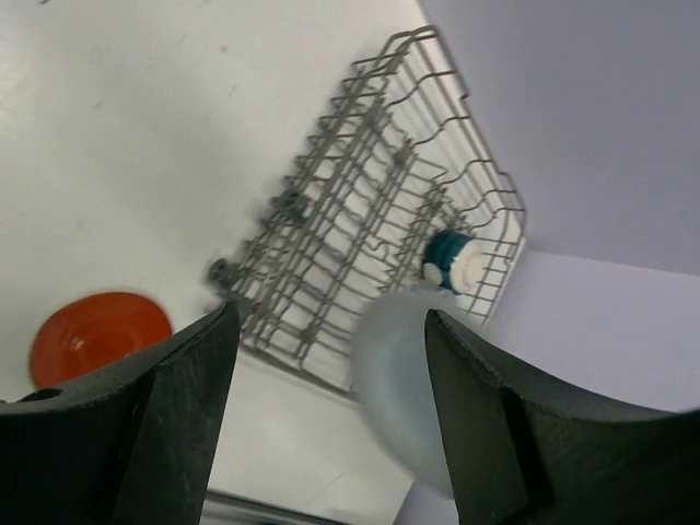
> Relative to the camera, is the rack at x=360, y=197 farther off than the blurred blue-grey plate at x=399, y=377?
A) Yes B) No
A
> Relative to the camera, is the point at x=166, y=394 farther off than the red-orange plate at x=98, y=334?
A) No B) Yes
A
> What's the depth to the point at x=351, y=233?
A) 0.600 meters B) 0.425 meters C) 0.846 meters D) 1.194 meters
A
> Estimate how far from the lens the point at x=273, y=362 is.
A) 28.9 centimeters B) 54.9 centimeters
B
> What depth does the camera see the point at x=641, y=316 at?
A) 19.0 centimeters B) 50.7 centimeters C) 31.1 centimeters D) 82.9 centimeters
D
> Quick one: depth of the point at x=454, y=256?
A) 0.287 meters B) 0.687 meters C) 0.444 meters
B
